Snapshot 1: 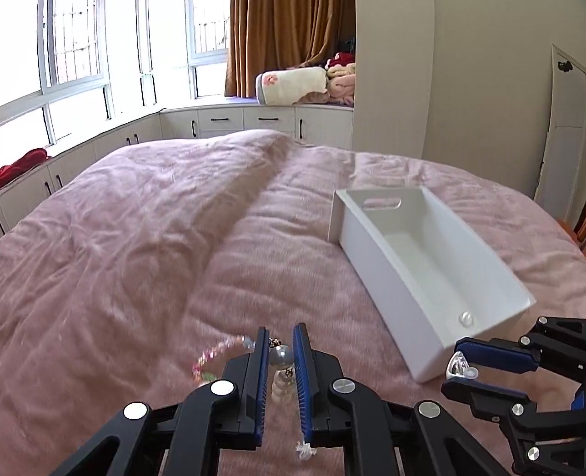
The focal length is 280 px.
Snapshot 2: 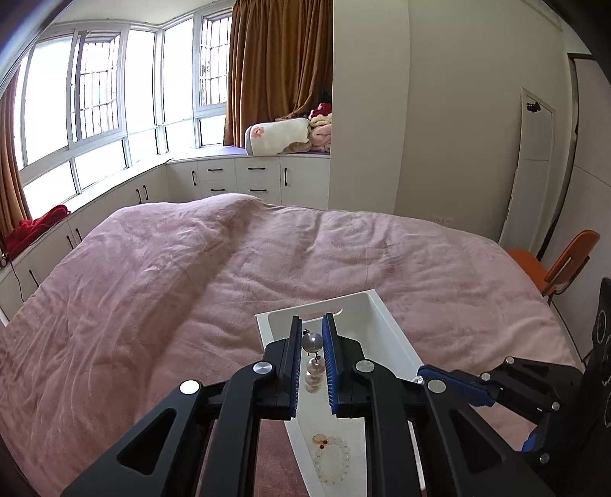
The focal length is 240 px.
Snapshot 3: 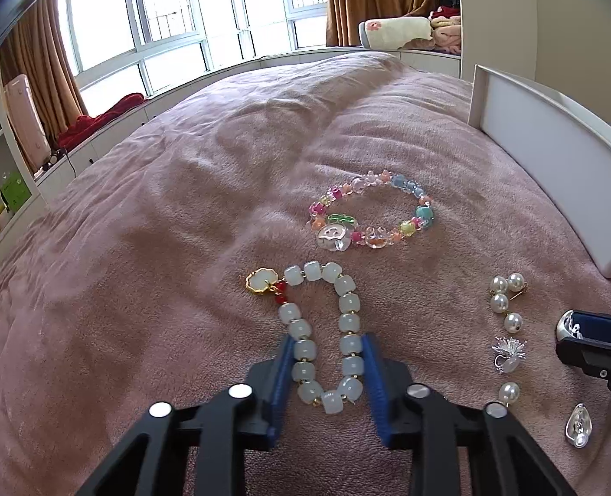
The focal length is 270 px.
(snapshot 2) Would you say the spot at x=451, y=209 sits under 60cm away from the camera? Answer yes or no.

No

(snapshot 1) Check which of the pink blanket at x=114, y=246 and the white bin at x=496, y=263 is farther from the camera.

The pink blanket

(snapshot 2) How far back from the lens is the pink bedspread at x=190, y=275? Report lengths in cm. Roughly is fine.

46cm

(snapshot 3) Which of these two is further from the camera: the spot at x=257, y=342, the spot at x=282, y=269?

The spot at x=282, y=269

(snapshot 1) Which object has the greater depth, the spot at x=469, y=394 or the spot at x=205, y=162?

The spot at x=205, y=162

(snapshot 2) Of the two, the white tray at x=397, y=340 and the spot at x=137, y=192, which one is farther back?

The spot at x=137, y=192

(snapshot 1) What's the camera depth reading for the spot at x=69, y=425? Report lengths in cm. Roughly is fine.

17cm

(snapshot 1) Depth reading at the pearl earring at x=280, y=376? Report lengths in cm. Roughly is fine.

12cm

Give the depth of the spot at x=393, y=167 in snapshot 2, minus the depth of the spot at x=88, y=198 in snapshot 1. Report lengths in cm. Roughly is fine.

46cm

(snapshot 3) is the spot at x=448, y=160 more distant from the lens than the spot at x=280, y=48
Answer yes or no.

No

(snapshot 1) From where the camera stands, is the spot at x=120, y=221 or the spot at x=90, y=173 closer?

The spot at x=120, y=221

